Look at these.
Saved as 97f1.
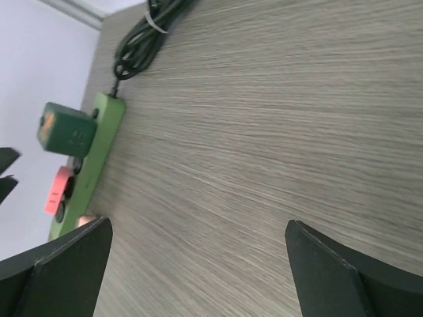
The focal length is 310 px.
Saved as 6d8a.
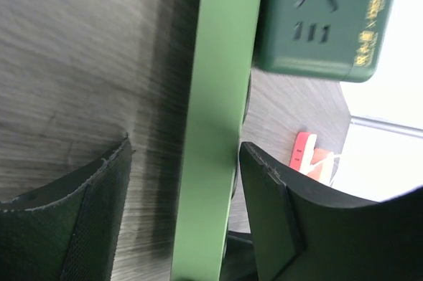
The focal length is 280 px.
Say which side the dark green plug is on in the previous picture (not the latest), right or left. left
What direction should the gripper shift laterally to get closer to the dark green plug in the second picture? right
